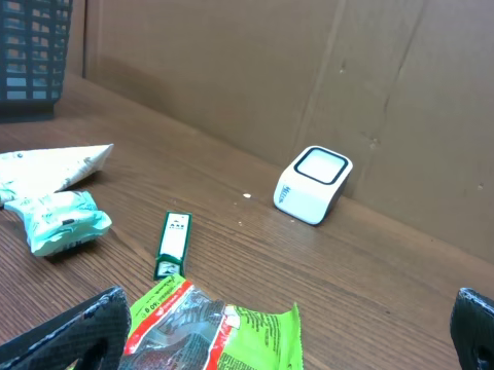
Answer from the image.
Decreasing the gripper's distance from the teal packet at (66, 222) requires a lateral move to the left.
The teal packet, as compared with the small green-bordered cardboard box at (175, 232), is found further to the left in the image.
